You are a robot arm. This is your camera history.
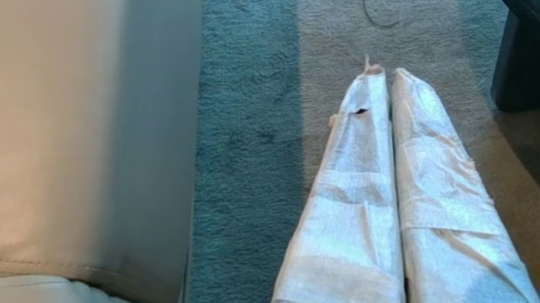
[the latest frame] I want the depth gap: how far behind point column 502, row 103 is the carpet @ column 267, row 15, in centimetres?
15.0

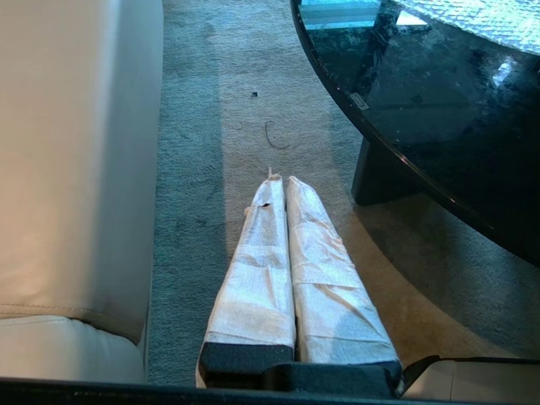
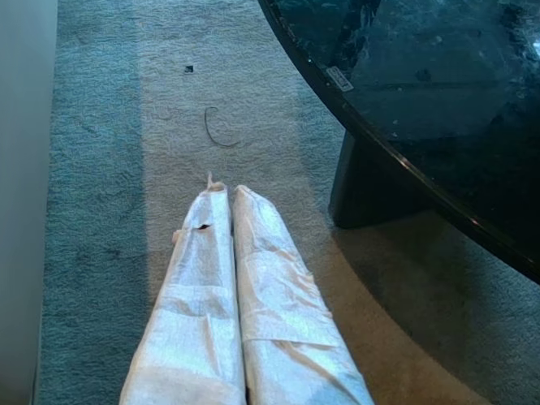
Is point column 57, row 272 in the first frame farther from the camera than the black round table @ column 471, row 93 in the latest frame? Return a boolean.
False

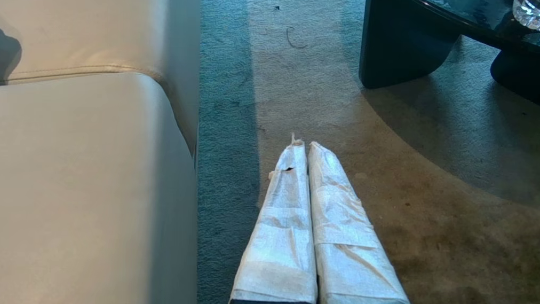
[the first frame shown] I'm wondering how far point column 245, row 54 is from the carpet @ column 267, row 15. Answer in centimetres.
9.1

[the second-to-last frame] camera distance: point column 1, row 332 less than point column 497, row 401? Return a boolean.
True

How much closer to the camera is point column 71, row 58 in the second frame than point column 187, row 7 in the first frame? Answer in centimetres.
17.5

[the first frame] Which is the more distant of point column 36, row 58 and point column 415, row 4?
point column 415, row 4

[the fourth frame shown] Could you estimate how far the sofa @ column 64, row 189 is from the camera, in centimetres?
34.2

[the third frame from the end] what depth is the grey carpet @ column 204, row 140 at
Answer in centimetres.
95.4

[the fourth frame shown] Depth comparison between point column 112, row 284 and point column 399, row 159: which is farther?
point column 399, row 159

